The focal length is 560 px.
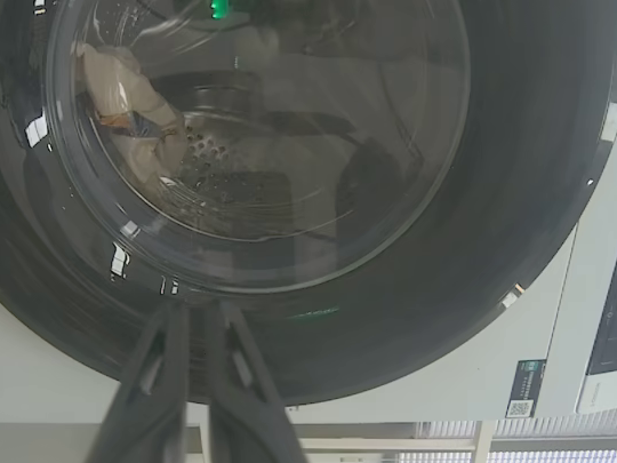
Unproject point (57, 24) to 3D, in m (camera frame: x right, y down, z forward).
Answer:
(-0.174, -0.146, 0.374)

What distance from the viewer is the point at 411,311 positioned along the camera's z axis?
448 millimetres

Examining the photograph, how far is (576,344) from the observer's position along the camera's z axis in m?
0.507

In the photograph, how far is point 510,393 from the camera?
0.521 m

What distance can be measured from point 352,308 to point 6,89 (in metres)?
0.304

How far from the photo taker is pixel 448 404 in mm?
522

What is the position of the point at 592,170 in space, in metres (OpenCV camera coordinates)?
(0.185, -0.039, 0.401)

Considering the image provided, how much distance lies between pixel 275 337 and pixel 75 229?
7.15 inches

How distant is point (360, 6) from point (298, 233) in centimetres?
17.1

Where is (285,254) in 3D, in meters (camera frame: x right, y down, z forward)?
(-0.018, 0.019, 0.454)

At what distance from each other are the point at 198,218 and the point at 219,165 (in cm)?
4.8

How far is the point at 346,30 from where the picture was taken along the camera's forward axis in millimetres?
406

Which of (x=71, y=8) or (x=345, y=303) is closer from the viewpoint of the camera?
(x=71, y=8)

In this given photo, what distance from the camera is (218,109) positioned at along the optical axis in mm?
420

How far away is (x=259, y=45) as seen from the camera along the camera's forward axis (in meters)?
0.407

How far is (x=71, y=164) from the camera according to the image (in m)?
0.408

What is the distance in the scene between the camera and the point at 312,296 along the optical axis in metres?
0.453

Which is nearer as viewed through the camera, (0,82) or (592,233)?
(0,82)

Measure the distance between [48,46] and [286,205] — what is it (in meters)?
0.212

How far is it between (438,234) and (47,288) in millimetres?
299
